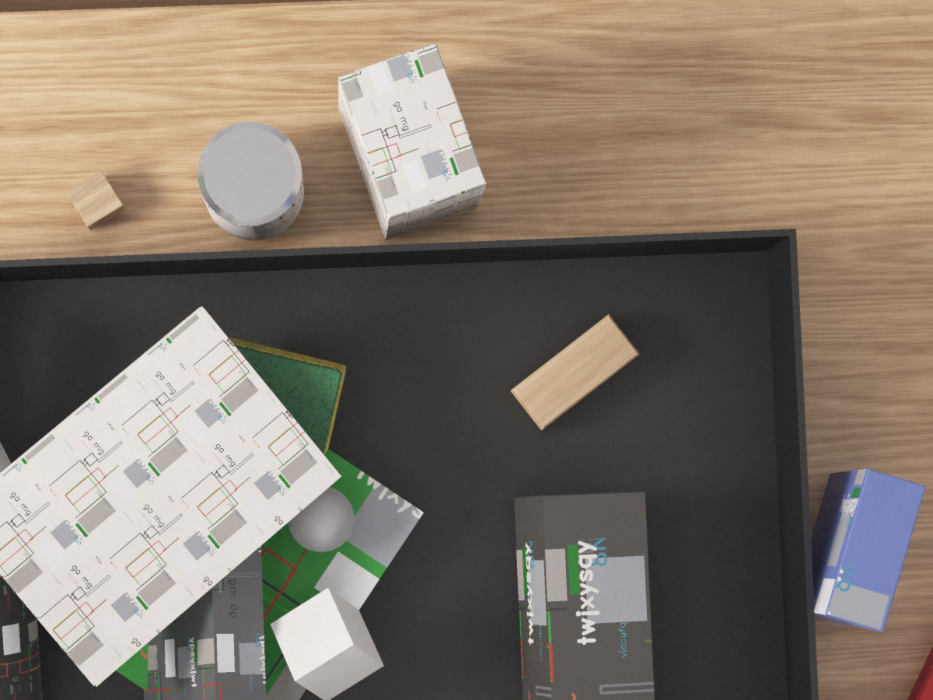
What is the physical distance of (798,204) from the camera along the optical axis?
2.295m

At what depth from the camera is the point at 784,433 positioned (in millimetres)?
2238

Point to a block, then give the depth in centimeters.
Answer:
(574,372), 225.1 centimeters

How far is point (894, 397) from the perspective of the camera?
90.18 inches

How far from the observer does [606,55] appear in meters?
2.296

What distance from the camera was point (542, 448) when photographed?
227.7cm

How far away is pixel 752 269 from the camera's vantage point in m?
2.289

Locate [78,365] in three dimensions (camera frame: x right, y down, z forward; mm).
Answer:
(-258, 10, 2269)

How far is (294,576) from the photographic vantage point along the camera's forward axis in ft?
7.323

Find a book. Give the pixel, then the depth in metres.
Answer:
(152, 495), 2.149 metres

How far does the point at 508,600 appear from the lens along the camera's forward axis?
2271 mm

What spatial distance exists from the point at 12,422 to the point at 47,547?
15.9 centimetres

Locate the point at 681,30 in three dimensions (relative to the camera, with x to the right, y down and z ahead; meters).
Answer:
(0.145, -0.215, 2.298)

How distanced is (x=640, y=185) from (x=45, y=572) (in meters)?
0.482

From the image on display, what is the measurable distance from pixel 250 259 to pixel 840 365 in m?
0.411

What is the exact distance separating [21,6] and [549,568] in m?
1.066
